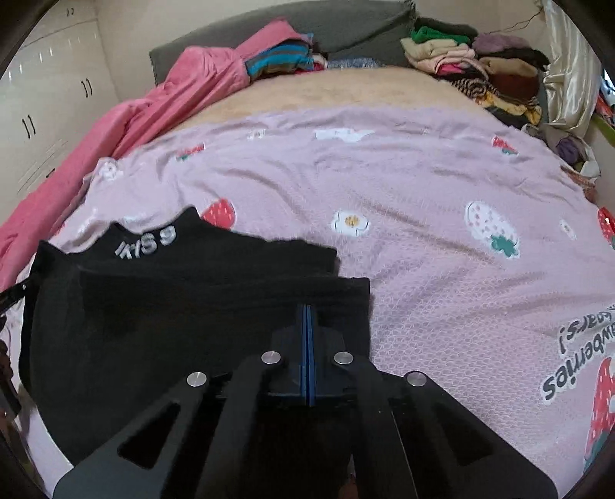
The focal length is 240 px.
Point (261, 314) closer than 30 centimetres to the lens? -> Yes.
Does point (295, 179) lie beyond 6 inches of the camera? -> Yes.
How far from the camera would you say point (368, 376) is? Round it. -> Its depth is about 7 centimetres.
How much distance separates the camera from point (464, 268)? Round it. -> Depth: 15 centimetres.
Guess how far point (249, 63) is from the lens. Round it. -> The depth is 103 centimetres.
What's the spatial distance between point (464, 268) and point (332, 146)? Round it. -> Looks like 23 centimetres.
